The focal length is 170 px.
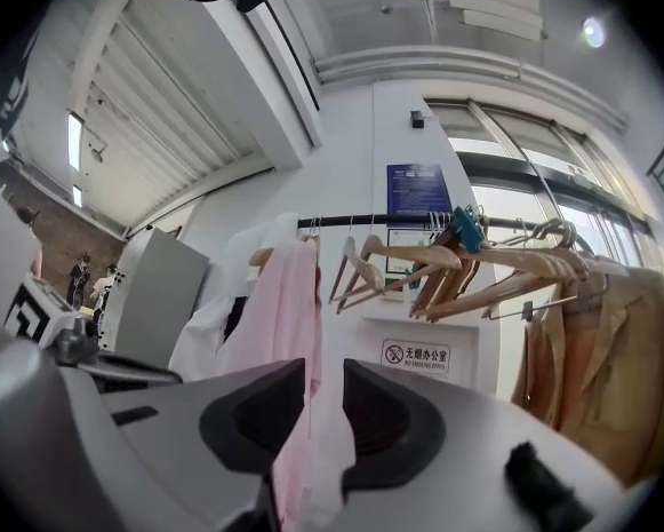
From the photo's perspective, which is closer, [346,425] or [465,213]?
[465,213]

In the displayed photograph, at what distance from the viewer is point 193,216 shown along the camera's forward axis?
1666 millimetres

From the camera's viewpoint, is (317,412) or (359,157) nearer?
(317,412)

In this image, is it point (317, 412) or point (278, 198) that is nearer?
point (317, 412)

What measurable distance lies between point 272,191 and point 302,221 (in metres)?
0.964

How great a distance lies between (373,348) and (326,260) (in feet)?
1.412

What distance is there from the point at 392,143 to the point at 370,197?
558mm

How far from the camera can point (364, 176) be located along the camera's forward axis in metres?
0.989

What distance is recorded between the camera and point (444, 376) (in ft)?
1.547

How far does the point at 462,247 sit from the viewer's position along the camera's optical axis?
0.821 ft

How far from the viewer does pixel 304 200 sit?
1065 millimetres

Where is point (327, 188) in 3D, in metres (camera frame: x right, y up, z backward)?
(-0.025, 0.493, -1.048)

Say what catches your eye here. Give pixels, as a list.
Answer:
- pink garment [292, 317]

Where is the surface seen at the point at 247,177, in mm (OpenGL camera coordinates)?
(-835, 896, -1525)

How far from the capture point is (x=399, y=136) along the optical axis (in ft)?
3.528

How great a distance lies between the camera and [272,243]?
0.411 metres

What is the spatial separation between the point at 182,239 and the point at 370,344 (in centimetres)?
213.1

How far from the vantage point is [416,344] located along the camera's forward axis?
0.551 meters
